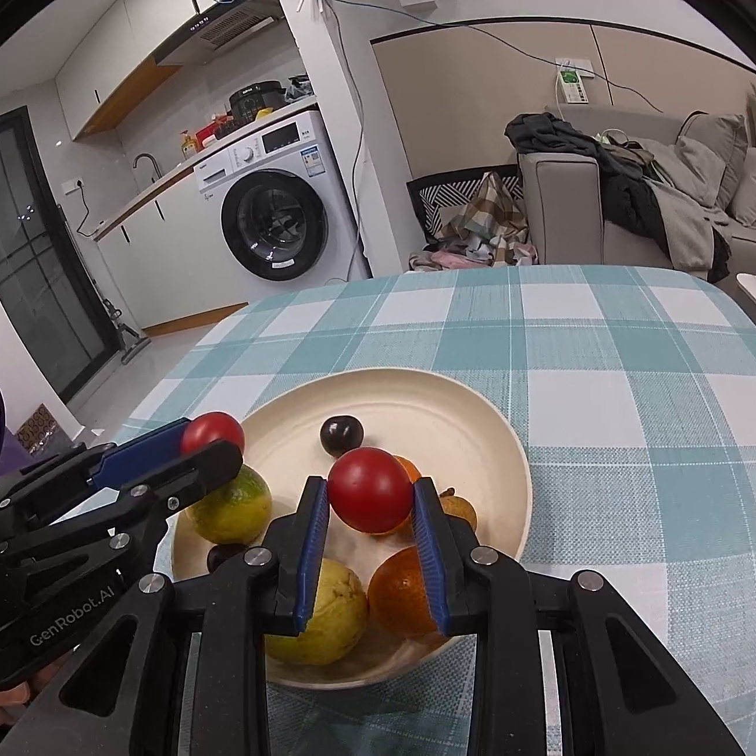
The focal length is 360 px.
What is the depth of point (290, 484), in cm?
21.6
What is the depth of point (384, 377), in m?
0.241
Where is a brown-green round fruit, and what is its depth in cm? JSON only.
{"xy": [234, 513], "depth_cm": 16.5}
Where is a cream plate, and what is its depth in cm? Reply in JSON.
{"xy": [427, 418], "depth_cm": 22.2}
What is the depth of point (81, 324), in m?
1.738
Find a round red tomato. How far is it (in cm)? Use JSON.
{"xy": [369, 489], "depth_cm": 11.1}
